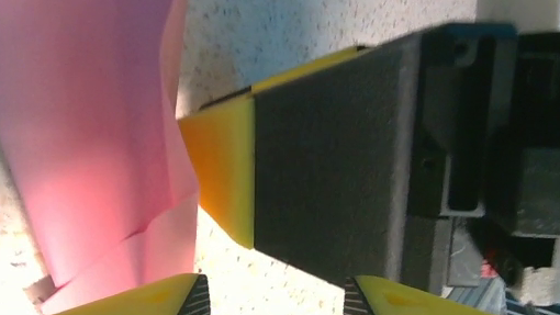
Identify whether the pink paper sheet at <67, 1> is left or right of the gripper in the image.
left
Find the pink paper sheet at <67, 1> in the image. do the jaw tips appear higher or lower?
Lower
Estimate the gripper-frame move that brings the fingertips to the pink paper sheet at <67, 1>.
Left: 6.1 cm, up: 5.2 cm, forward: 5.9 cm
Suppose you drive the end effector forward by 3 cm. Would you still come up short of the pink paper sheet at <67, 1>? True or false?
True
